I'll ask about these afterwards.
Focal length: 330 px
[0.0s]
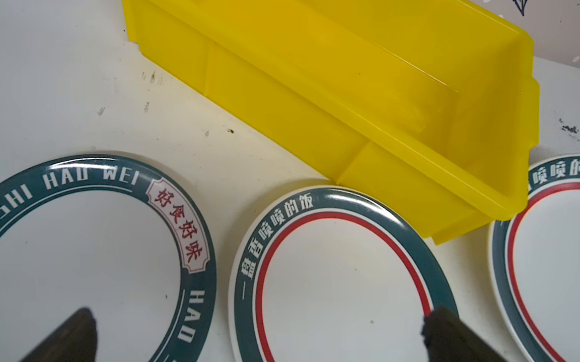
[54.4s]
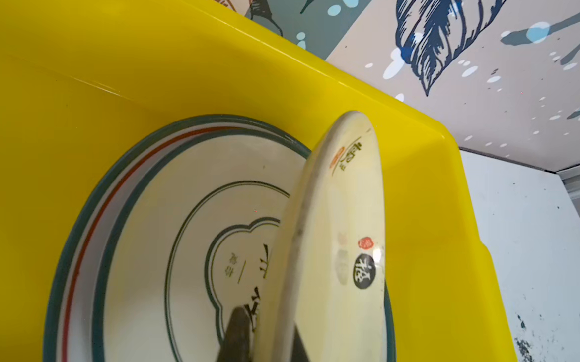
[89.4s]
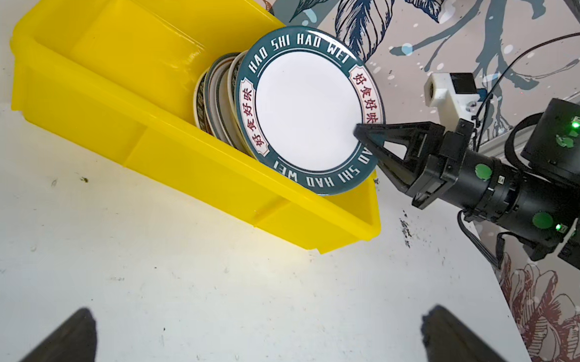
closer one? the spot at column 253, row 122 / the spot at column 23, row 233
spot at column 23, row 233
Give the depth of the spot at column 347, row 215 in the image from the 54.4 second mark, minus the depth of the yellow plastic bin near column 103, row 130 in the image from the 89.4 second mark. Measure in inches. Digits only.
-3.6
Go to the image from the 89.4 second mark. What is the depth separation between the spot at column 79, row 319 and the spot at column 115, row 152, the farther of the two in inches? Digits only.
8.1
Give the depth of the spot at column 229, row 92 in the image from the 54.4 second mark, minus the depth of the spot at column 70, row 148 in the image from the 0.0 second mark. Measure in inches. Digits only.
-2.3
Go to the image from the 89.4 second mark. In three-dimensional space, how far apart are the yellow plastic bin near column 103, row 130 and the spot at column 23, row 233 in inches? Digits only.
3.6
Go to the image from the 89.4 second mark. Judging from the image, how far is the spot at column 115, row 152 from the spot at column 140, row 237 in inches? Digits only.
3.0
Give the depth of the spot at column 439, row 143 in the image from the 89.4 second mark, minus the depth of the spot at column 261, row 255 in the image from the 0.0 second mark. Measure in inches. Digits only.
3.3
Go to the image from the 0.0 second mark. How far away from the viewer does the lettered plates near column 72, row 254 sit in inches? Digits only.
9.1
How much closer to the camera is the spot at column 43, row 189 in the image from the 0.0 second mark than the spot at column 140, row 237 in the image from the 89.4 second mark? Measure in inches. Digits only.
2.5
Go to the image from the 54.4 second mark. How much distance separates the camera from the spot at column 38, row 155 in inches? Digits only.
7.0
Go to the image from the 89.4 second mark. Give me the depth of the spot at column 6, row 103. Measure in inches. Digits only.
10.4
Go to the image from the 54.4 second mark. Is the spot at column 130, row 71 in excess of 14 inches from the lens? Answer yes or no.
No.
